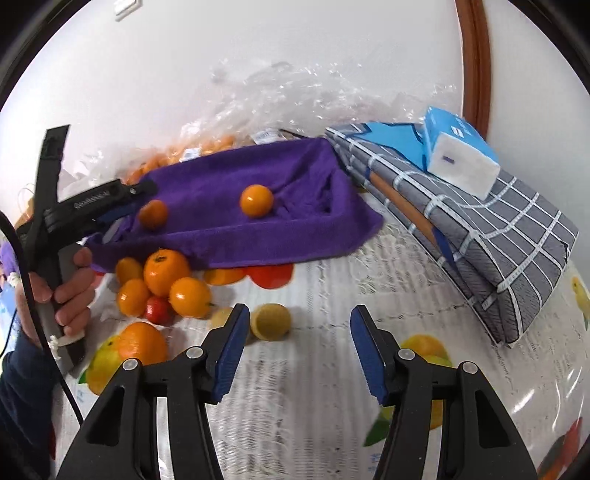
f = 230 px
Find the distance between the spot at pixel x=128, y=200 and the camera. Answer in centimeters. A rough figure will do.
17 cm
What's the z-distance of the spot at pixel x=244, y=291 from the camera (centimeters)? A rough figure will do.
17 cm
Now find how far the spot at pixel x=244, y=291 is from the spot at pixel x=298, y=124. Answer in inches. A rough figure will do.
13 in
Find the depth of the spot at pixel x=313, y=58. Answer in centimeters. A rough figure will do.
34 cm
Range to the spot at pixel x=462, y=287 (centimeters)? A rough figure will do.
14 cm
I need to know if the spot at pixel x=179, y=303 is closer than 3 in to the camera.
no
